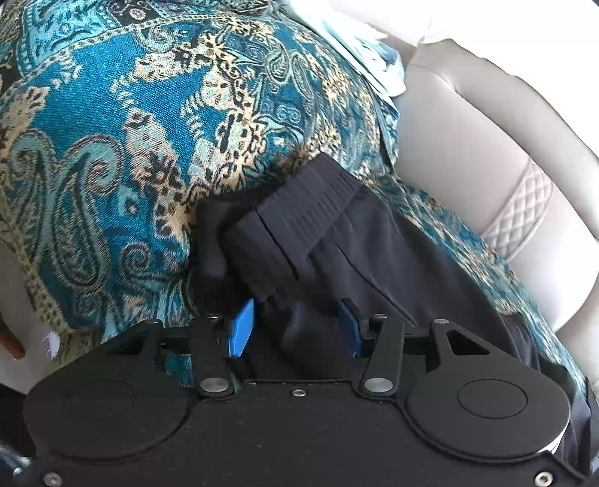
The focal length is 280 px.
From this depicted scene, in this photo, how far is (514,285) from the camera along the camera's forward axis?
415mm

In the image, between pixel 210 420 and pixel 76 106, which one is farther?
pixel 76 106

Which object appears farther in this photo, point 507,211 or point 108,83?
point 507,211

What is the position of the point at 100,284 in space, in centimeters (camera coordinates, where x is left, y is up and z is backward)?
(10.1, -2.5, -11.6)

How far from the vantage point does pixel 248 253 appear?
0.153 meters

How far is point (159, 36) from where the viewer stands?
0.123m

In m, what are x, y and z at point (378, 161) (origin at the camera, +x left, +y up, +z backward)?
(-0.142, 0.131, -0.469)

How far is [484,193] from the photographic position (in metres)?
0.448

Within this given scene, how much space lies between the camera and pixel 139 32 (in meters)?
0.112

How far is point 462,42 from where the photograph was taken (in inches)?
16.46

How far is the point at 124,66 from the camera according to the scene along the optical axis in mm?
106

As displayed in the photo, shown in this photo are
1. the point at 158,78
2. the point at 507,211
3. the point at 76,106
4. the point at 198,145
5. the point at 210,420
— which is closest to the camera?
the point at 210,420

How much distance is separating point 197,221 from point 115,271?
0.186ft

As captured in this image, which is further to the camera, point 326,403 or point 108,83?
point 108,83

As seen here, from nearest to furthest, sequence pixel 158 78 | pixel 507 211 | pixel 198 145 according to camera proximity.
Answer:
pixel 158 78, pixel 198 145, pixel 507 211

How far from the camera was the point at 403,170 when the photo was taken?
515 millimetres

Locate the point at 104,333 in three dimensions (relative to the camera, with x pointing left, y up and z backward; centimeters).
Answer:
(9.8, -4.9, -11.0)

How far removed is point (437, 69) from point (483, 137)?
0.595 feet

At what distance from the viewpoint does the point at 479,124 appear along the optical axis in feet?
1.457

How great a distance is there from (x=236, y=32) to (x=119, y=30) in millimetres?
105

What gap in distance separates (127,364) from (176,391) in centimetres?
1.9

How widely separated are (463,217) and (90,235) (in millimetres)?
559

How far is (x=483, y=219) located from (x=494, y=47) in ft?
1.321
